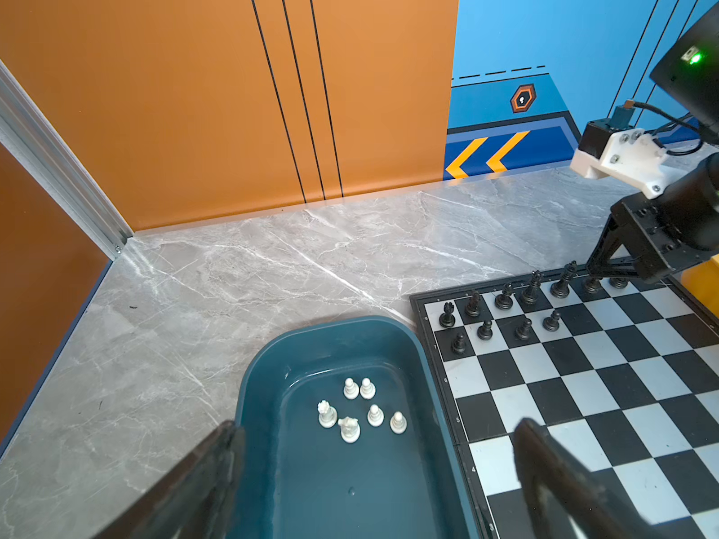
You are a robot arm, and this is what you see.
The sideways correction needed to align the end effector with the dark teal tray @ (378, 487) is 0.2 cm to the right.
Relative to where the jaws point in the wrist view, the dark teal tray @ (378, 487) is 18.9 cm down.
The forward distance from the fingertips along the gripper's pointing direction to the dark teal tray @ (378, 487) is 9.0 cm.
